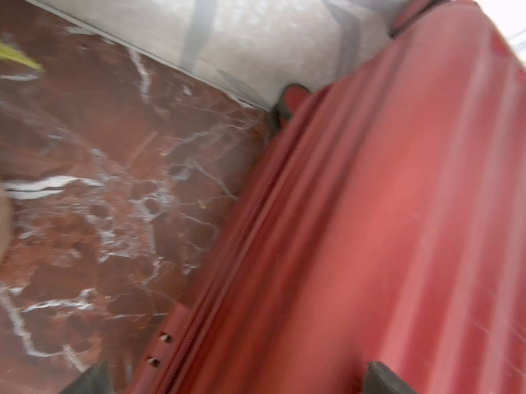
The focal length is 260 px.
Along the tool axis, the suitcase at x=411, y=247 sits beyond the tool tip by 4.5 cm.
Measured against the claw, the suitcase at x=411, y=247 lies right.
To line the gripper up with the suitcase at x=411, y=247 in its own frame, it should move 8.4 cm to the right and 2.5 cm up.
